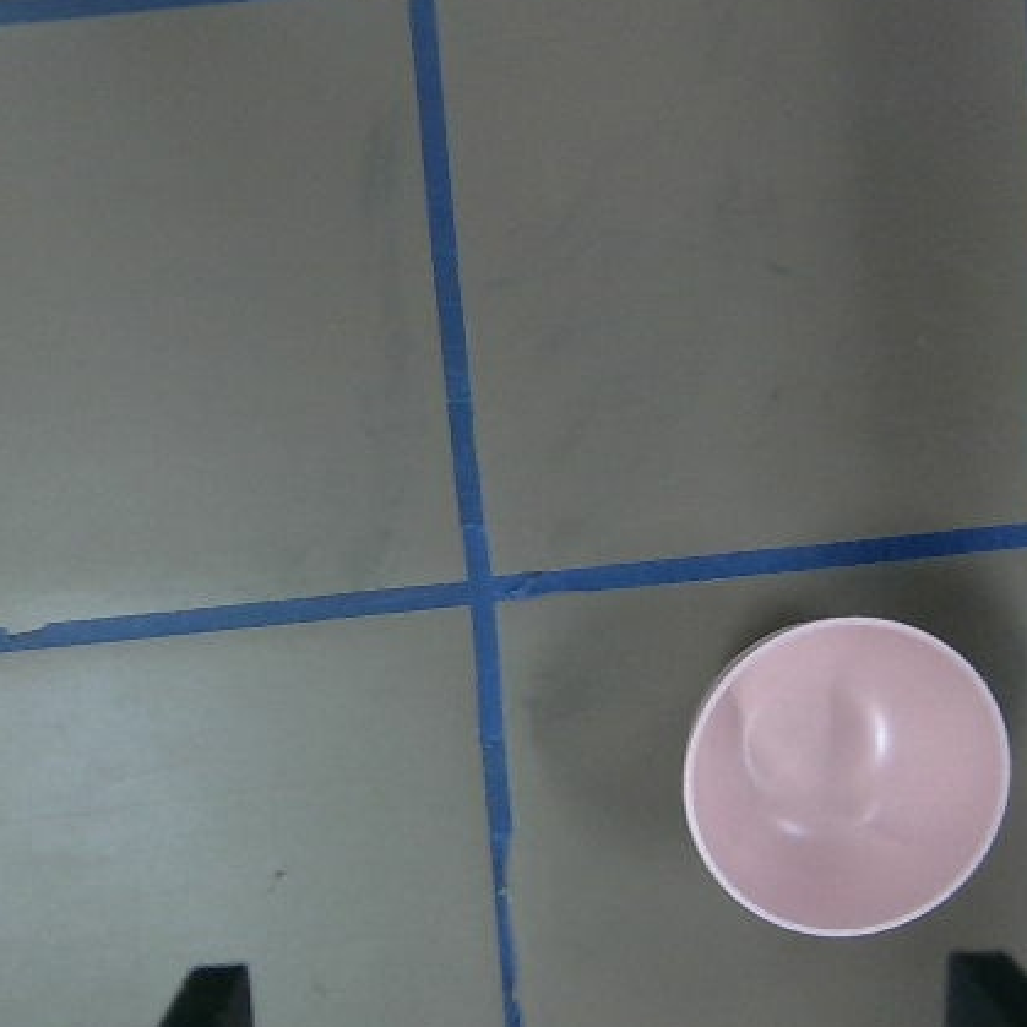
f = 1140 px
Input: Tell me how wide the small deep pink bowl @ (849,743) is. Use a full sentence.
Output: To fit around the small deep pink bowl @ (849,743), the fingers should spread 11.9 centimeters.
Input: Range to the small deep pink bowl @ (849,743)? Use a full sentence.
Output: Relative to the camera, the small deep pink bowl @ (849,743) sits at a depth of 46.8 centimeters.
